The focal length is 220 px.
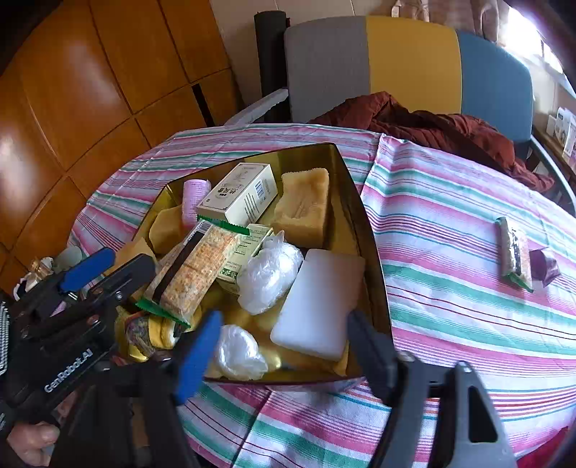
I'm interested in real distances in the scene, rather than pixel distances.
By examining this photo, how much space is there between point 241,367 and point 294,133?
441 mm

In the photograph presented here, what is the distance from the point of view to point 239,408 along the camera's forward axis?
0.15 m

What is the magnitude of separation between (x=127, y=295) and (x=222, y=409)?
4.93 inches

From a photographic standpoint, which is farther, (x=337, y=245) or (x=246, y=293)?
(x=337, y=245)

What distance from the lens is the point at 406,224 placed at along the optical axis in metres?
0.23

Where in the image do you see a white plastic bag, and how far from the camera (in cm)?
(268,271), 17.7 cm

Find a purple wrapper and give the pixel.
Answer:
(545, 266)

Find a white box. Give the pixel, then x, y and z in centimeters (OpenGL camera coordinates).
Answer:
[239, 196], at (-4.8, 6.1, -23.8)

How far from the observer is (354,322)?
10.2 centimetres

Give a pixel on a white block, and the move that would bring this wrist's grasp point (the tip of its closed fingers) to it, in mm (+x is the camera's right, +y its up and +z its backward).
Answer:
(318, 302), offset (27, -4, -42)

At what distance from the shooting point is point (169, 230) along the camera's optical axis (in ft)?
0.86

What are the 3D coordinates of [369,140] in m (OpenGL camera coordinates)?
(0.162, 0.209, -0.354)

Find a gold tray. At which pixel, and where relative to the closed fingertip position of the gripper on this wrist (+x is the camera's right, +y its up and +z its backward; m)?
(364, 216), offset (0.069, 0.067, -0.052)

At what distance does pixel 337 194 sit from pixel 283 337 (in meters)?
0.19

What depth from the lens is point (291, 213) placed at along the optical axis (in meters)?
0.22

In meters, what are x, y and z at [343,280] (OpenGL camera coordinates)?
(0.051, -0.025, -0.180)

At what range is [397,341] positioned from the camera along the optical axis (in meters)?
0.16

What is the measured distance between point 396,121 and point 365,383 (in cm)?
56.2

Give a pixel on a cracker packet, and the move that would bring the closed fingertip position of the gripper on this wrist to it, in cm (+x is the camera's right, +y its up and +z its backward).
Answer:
(196, 268), offset (-7.5, 2.2, -4.9)

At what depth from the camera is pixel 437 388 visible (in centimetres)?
5.6

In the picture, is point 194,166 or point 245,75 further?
point 245,75

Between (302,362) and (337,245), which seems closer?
(302,362)

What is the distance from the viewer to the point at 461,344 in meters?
0.14
